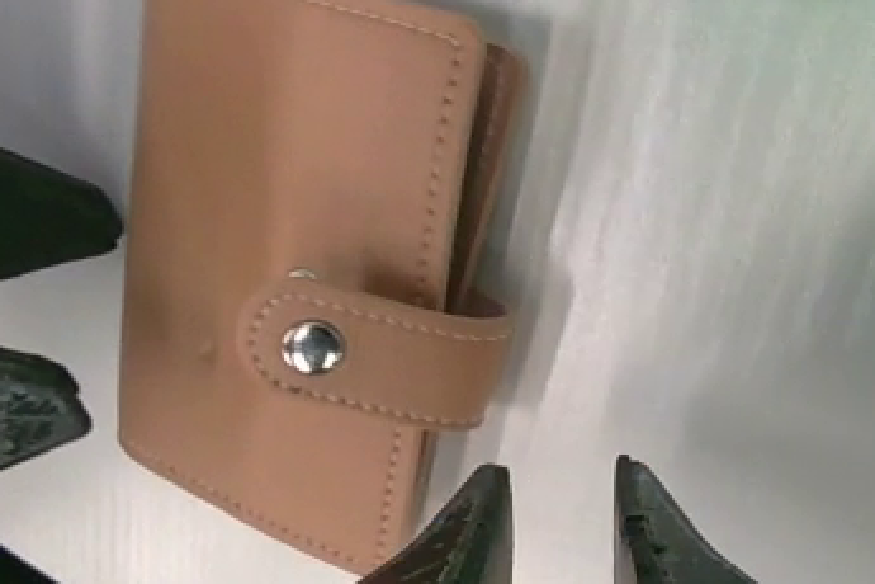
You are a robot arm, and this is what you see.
Q1. Would you need to slide right to line up with the card holder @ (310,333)? True or false?
A1. false

Q2. I need the approach-axis distance from the fingertips to the card holder. Reply in plain English.
A2. 1.0 inches more.

